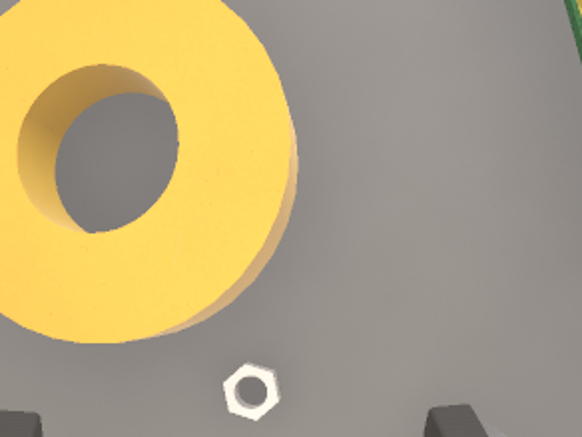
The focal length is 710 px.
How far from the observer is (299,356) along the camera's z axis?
138 millimetres

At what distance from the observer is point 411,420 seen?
0.134 metres

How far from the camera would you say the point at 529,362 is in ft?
0.439

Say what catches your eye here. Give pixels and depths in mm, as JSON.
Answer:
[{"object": "nut", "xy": [240, 404], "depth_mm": 133}]

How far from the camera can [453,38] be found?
14.3cm

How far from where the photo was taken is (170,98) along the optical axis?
0.126 metres

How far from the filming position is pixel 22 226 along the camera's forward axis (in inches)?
4.93

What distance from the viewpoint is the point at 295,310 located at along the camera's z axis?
13.9 cm

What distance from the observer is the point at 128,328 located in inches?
4.78
